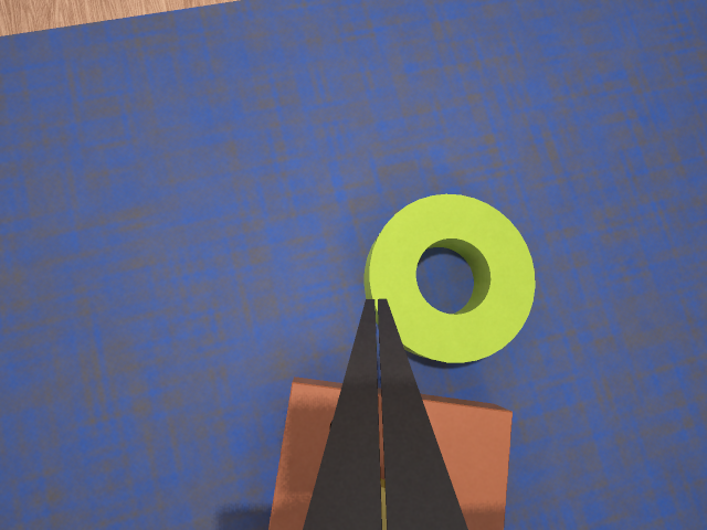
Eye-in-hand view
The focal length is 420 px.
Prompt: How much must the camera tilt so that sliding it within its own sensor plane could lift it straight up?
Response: Approx. 80 degrees

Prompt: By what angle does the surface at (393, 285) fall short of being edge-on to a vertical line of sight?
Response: Approx. 90 degrees

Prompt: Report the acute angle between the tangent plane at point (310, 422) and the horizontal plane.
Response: Approx. 0 degrees

